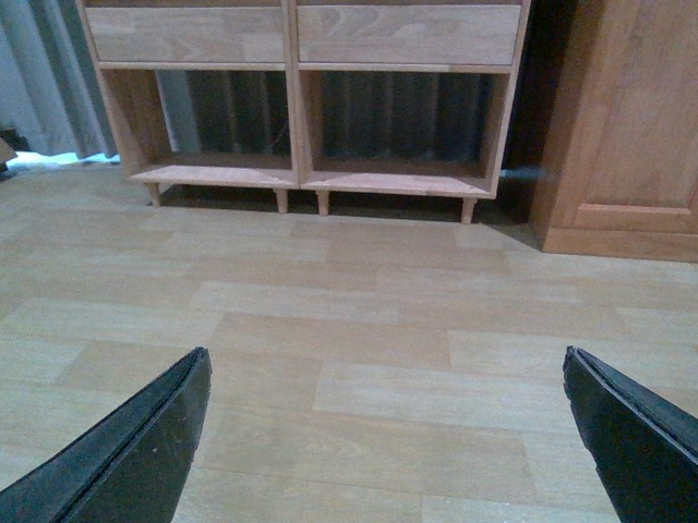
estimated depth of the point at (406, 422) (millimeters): 710
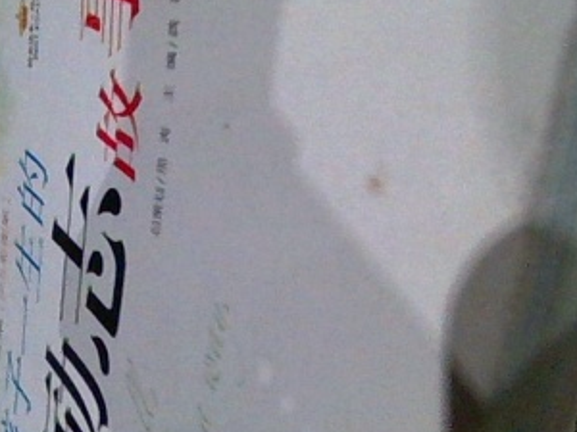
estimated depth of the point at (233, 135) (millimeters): 91
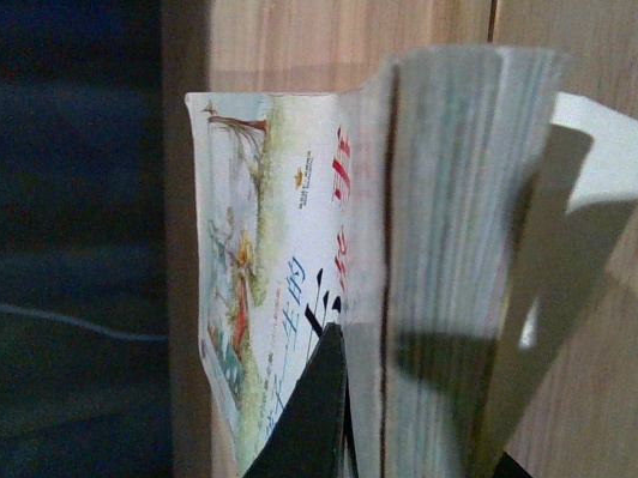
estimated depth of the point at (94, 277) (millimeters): 484
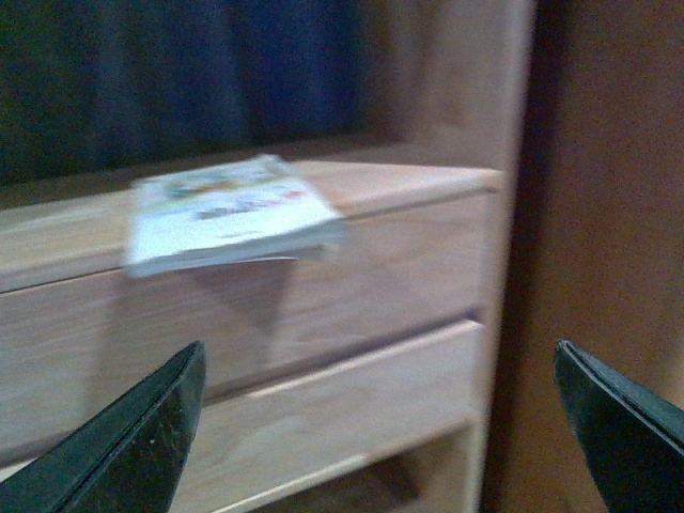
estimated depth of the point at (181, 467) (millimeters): 88
